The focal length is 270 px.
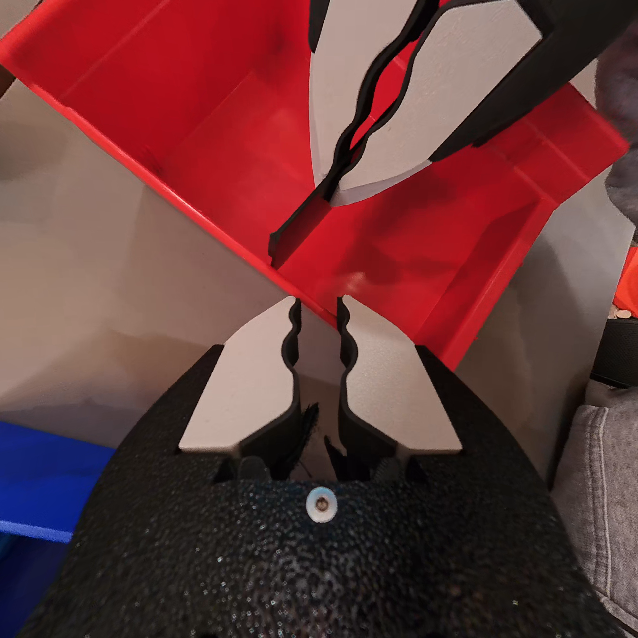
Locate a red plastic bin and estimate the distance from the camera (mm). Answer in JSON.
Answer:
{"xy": [207, 138], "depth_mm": 228}

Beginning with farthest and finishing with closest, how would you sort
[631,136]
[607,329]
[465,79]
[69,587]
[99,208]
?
[607,329] → [99,208] → [631,136] → [465,79] → [69,587]

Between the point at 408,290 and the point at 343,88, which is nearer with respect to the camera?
the point at 343,88

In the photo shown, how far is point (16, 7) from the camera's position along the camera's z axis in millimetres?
211

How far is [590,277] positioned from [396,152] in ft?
1.07

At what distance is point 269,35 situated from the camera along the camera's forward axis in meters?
0.23

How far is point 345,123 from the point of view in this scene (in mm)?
110

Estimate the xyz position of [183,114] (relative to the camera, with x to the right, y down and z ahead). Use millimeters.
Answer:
(-105, -159, 208)

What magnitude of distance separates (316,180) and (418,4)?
7.0 cm

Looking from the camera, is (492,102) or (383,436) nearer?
(383,436)

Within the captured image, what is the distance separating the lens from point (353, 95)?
10.2 centimetres

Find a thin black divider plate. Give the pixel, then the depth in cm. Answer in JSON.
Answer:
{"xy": [293, 224], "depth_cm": 12.6}

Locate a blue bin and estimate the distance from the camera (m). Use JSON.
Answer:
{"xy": [34, 483], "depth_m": 0.133}

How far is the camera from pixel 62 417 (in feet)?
0.64

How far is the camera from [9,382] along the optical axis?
192mm

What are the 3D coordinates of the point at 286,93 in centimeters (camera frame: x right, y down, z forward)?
(-2.9, -20.6, 24.4)

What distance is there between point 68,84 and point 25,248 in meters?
0.13

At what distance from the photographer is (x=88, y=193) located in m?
0.21

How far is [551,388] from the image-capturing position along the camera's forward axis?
27.5 cm

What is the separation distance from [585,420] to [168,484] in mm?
313
